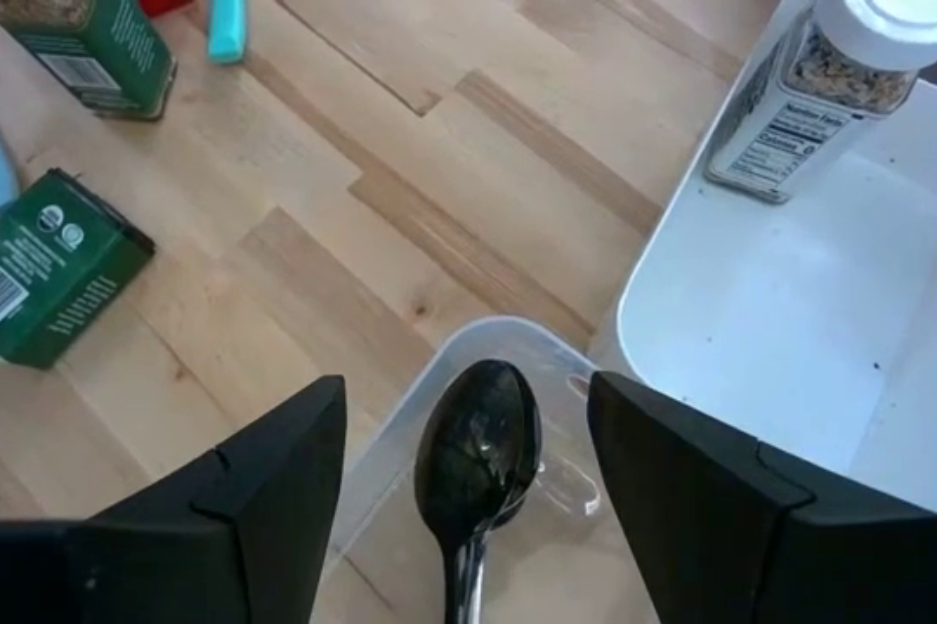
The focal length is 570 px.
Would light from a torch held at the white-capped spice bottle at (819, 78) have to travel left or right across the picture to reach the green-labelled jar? Left.
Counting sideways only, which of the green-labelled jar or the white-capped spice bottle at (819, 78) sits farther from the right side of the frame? The green-labelled jar.
